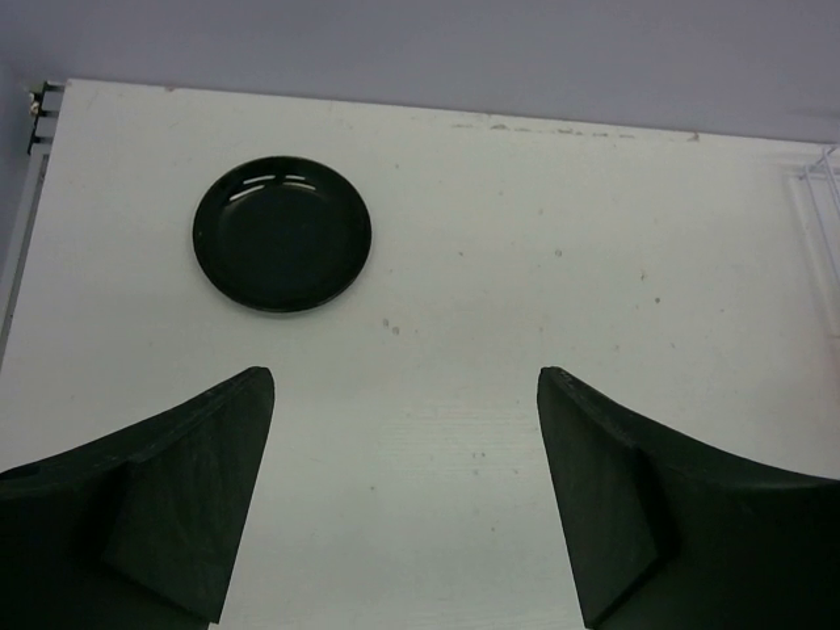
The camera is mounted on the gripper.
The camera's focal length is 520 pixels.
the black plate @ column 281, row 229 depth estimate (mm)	451
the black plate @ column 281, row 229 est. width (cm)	14.9
